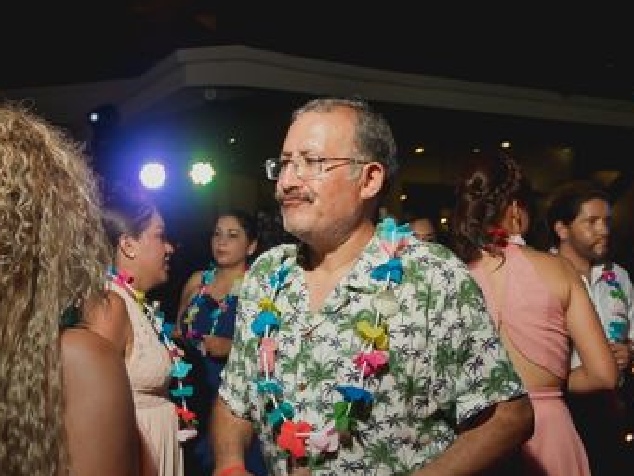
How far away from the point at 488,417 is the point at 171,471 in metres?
1.34

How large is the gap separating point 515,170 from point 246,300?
1141mm

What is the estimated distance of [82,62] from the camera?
34.7 ft

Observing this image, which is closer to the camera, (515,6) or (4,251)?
(4,251)

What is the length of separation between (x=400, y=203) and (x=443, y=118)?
2.58 metres

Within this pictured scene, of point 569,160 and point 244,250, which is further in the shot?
point 569,160

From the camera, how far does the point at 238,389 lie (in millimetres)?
1957

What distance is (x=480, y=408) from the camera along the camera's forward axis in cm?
174

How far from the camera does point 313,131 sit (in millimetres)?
1890

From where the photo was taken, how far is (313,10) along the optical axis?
973 cm

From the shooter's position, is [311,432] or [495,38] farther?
[495,38]

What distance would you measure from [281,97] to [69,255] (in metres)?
8.97

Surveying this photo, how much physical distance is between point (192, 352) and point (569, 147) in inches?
382

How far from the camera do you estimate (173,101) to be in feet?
33.2

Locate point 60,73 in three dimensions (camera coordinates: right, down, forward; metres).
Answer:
(-3.47, -2.20, 10.79)

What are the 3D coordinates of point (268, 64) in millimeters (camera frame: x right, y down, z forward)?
(-580, -2026, 9565)

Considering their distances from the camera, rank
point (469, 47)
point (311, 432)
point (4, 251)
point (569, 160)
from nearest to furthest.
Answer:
point (4, 251), point (311, 432), point (469, 47), point (569, 160)

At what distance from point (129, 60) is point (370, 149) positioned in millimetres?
9358

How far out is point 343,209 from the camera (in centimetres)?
190

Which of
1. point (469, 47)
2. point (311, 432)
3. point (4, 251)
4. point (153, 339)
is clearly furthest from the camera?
point (469, 47)

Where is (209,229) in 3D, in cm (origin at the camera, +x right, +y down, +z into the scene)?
(-161, -12, 1176)

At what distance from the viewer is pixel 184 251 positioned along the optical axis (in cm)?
987

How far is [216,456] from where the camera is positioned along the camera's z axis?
6.39 feet
